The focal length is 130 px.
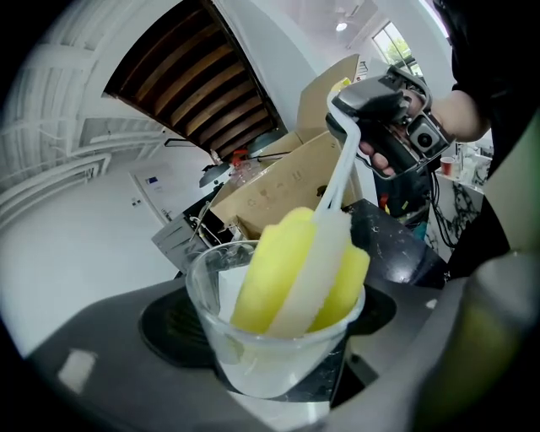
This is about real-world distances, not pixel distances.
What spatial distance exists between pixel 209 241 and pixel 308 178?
2.222 ft

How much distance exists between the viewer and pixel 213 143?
1945 mm

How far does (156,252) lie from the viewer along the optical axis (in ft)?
5.239

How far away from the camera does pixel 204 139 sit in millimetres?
1705

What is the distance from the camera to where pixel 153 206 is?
183.6 centimetres

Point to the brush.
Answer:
(298, 268)

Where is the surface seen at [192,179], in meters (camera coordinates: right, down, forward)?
(-2.052, -0.879, 2.970)

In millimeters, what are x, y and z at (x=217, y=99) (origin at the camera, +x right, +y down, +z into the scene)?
(-704, -1474, 1261)

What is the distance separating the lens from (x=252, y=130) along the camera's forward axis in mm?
2049

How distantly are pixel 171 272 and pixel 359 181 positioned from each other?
267.2 cm

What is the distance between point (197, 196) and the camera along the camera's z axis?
9.739 ft

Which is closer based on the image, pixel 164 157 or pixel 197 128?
pixel 197 128

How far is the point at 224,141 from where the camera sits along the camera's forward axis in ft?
6.342

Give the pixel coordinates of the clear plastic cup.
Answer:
(269, 342)

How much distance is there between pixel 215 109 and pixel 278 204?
176.6 centimetres

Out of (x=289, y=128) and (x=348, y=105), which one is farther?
(x=289, y=128)

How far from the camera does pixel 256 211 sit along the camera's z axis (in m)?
0.460

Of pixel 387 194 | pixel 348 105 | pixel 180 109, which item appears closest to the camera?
pixel 348 105

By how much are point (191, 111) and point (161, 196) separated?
171.8cm
